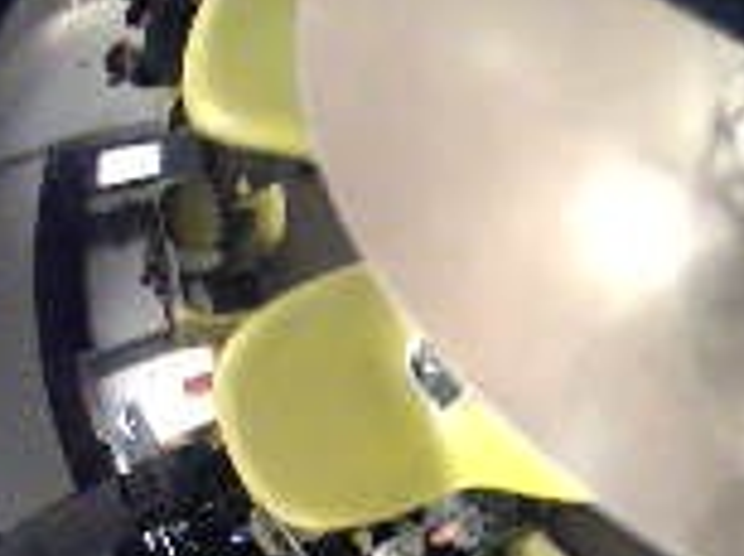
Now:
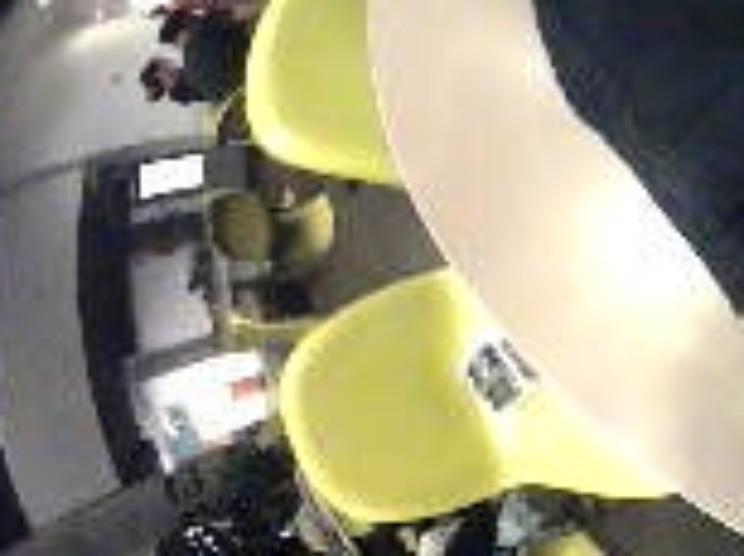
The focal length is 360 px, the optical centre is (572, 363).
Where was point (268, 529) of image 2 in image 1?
[228, 533]
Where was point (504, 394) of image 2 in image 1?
[448, 392]
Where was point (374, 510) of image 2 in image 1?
[308, 513]
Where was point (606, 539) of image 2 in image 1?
[565, 538]
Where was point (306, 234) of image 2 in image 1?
[258, 224]
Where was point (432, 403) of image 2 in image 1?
[373, 401]
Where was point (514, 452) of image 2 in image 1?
[460, 453]
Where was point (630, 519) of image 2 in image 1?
[588, 518]
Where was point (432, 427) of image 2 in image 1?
[372, 428]
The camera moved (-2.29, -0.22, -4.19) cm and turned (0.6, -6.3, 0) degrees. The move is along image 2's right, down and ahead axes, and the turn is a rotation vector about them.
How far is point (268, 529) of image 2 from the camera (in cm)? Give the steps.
Match in image 1: (228, 533)
Lens distortion: too large to triangulate
Depth ≈ 295.6 cm
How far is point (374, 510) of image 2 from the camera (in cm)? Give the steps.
Match in image 1: (308, 513)
Lens distortion: too large to triangulate
Depth ≈ 59.8 cm
